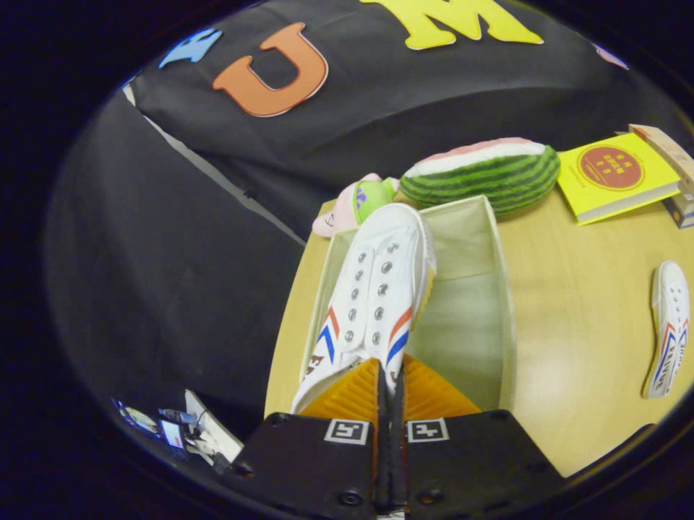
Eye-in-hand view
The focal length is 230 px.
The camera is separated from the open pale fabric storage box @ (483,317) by 27.2 centimetres.
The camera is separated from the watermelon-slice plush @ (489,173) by 26.4 centimetres.
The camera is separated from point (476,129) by 40.9 centimetres.
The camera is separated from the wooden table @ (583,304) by 18.9 centimetres.
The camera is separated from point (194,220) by 69.7 centimetres.
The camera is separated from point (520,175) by 24.6 centimetres.
